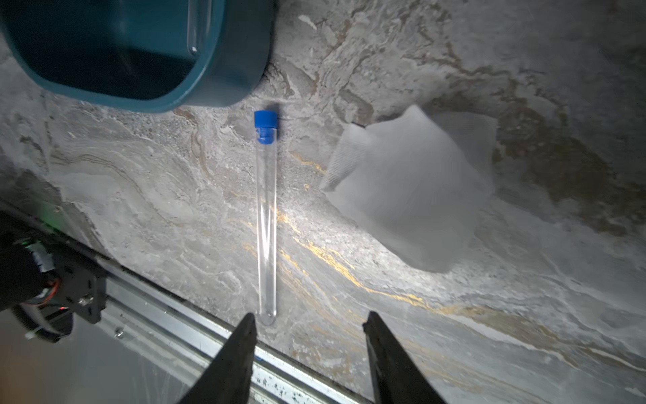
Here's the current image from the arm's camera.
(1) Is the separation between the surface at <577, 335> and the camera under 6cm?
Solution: No.
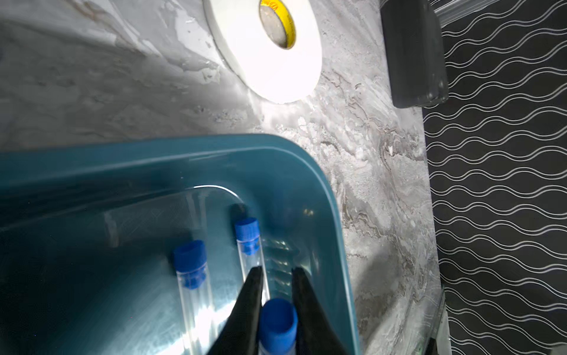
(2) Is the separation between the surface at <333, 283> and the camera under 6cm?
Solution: No.
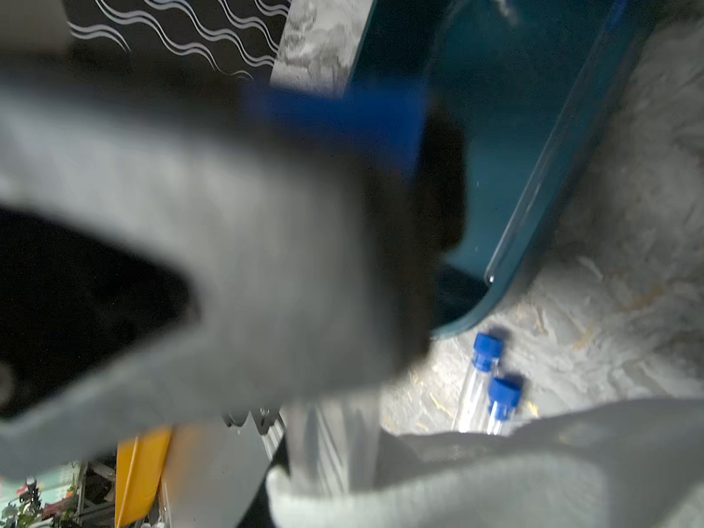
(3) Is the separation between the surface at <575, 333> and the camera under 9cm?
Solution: No.
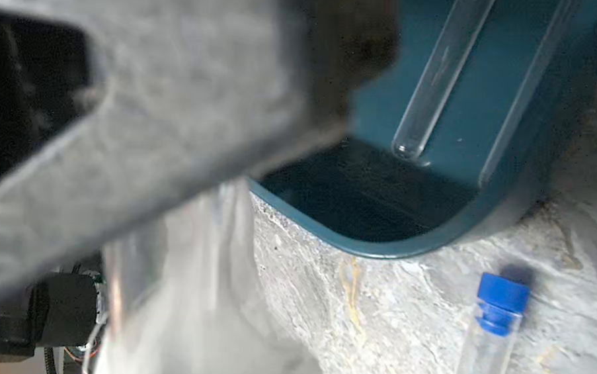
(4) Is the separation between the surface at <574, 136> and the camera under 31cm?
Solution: Yes.
